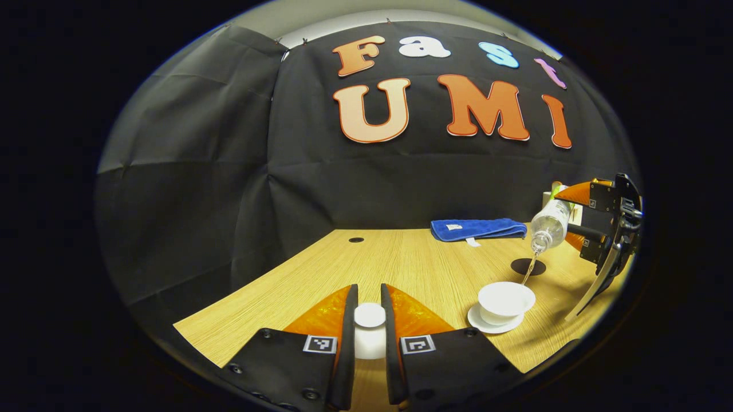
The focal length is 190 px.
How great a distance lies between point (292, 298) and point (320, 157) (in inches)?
24.96

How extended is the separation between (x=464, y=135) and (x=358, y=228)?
0.631 m

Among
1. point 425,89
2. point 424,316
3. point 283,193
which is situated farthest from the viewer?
point 283,193

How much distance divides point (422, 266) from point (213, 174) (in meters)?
0.690

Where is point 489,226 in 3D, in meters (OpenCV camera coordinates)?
(0.464, 0.078, 0.582)

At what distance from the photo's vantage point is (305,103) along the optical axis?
2.196ft

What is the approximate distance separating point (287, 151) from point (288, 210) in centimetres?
29.3

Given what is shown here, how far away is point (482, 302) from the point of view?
177mm

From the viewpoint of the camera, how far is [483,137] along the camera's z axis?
0.549 metres

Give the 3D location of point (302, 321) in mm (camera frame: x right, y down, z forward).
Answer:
(-40, 79, 88)

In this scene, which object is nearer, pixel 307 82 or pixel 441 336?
pixel 441 336

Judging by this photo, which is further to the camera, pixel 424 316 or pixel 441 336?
pixel 424 316

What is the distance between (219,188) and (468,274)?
0.758m

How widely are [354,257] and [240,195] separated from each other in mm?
466

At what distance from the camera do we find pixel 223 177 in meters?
0.463

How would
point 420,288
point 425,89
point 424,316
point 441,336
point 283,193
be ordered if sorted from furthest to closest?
point 283,193 → point 425,89 → point 420,288 → point 424,316 → point 441,336

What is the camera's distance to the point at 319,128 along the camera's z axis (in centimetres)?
69.9

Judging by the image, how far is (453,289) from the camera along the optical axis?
300 millimetres

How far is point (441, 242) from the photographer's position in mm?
593

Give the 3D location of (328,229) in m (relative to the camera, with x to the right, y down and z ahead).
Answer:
(-0.180, 0.108, 0.836)

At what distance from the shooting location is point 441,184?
0.666m

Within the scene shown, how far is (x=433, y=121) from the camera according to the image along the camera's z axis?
1.951 ft

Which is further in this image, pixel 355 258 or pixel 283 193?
pixel 283 193
